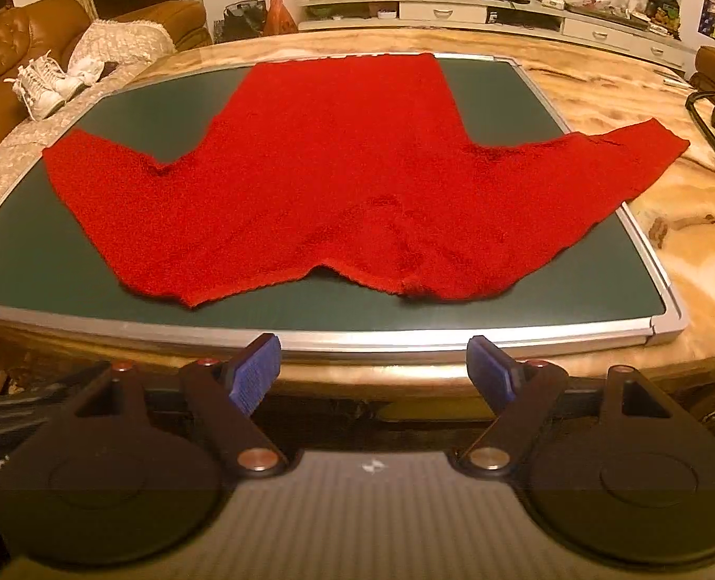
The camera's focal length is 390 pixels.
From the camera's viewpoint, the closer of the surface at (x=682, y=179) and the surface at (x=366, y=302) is the surface at (x=366, y=302).
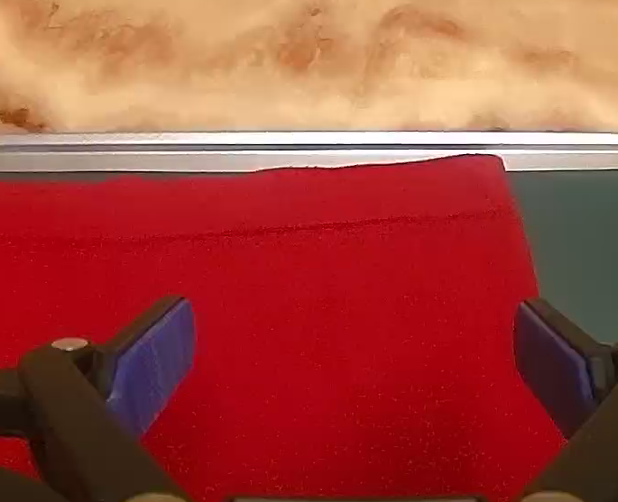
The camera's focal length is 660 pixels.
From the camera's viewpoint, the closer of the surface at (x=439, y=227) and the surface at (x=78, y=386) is the surface at (x=78, y=386).
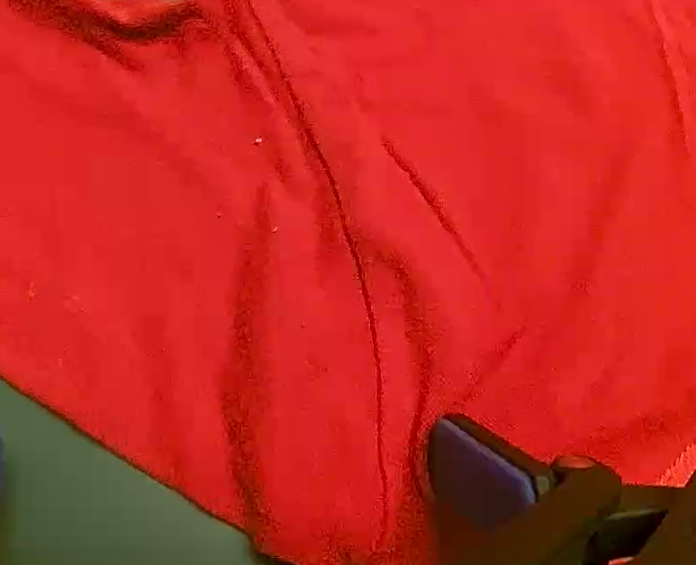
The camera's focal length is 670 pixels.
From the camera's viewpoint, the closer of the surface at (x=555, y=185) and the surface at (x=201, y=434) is the surface at (x=201, y=434).
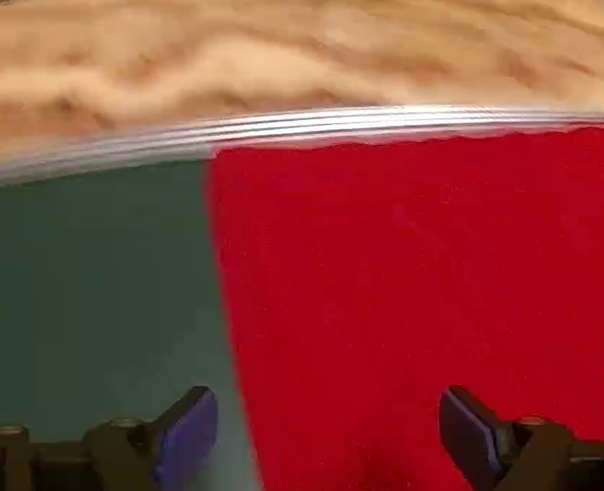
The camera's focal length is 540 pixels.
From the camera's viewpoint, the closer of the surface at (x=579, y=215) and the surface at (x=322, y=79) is the surface at (x=579, y=215).
